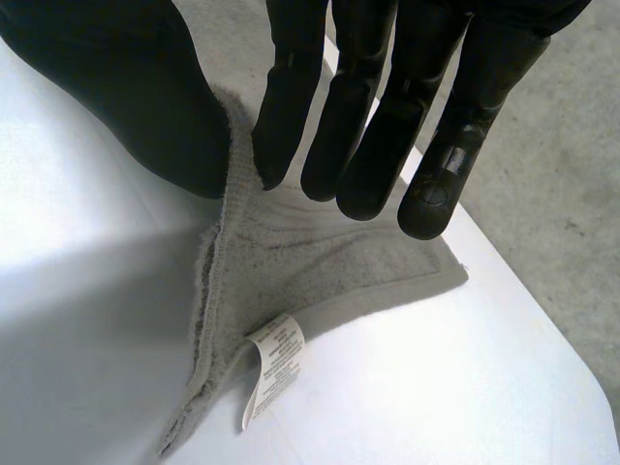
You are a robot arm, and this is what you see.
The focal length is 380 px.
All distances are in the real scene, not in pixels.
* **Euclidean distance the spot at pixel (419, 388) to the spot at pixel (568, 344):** 18.1 inches
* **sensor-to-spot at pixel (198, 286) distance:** 7.6 inches
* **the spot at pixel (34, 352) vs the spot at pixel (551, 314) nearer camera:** the spot at pixel (34, 352)
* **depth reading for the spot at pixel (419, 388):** 10.6 inches
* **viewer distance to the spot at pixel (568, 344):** 23.0 inches
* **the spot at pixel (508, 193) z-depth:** 23.5 inches
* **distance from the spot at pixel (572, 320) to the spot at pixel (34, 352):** 26.9 inches
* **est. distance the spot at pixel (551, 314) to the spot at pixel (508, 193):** 8.0 inches
